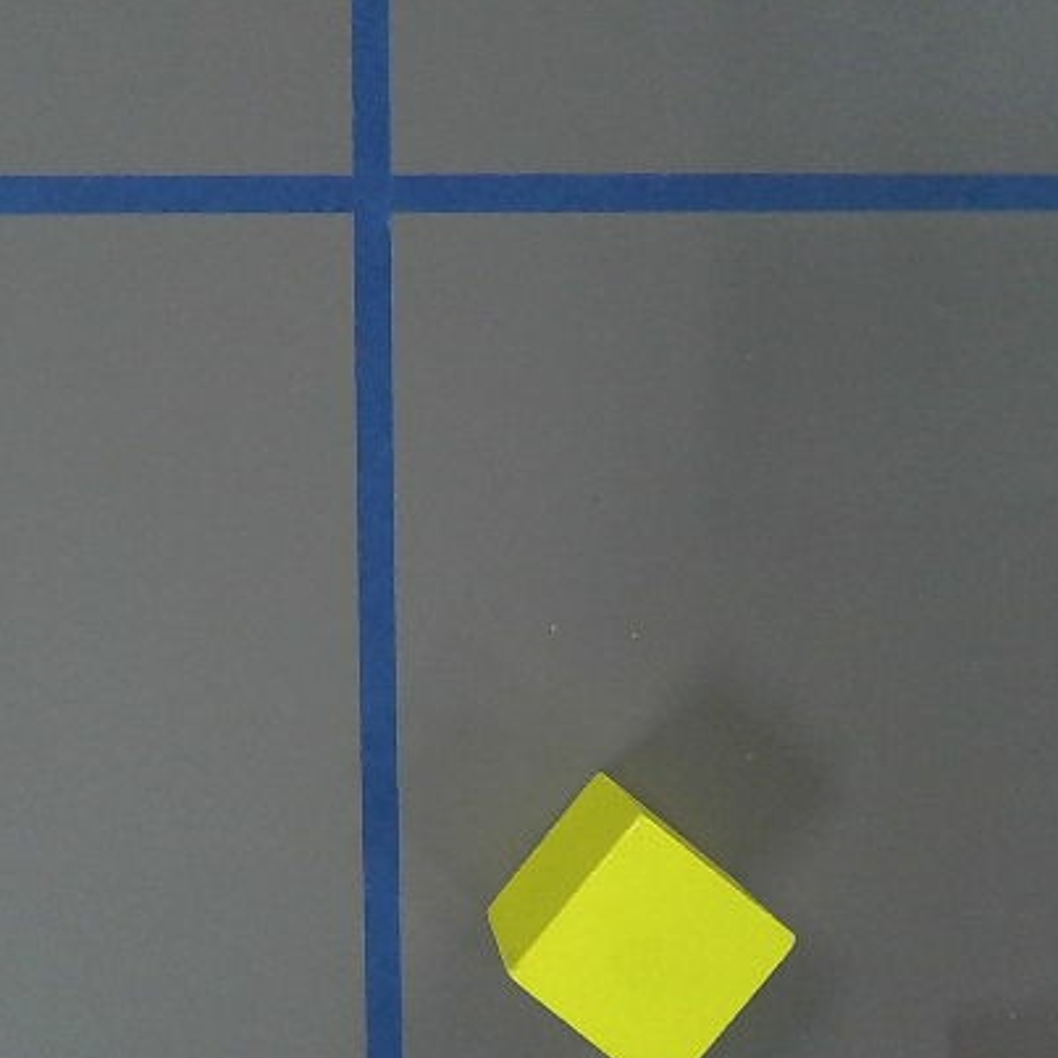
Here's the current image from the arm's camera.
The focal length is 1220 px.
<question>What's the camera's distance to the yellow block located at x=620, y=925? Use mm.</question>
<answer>approximately 285mm</answer>
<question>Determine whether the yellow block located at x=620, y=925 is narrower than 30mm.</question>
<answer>no</answer>
